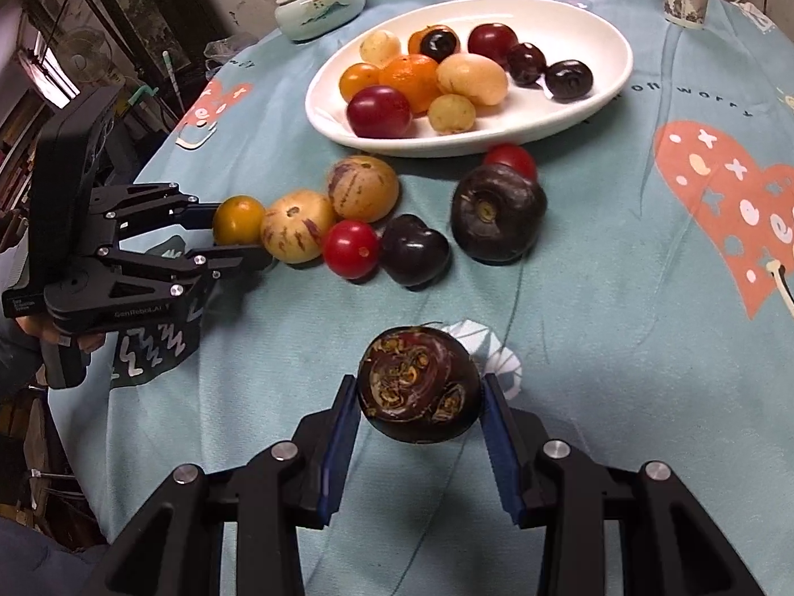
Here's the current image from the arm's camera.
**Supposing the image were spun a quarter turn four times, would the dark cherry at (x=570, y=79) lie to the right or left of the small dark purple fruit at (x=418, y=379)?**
right

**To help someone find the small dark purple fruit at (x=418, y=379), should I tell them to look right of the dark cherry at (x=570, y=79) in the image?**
no

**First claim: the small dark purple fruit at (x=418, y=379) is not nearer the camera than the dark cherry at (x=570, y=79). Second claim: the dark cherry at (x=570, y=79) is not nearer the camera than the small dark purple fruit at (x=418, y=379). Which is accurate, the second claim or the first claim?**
the second claim

